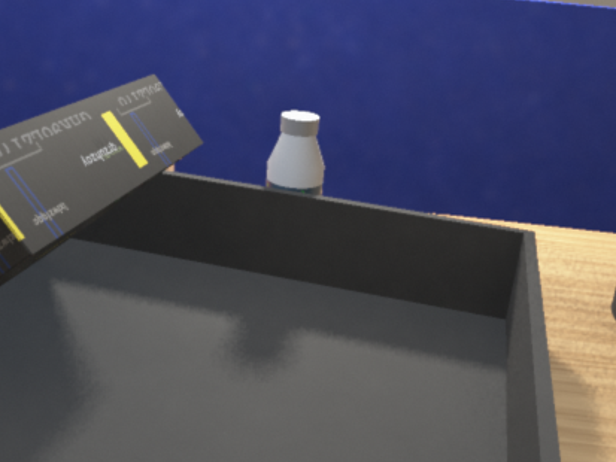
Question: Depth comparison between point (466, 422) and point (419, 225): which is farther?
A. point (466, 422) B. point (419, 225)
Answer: B

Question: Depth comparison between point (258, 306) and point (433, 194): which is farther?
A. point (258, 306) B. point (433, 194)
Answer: B

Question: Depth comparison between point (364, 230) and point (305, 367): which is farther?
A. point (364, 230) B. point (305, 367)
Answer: A

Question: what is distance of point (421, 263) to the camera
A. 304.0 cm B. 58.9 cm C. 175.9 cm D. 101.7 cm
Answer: B

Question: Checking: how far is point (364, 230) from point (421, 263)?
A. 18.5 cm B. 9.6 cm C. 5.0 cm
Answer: C

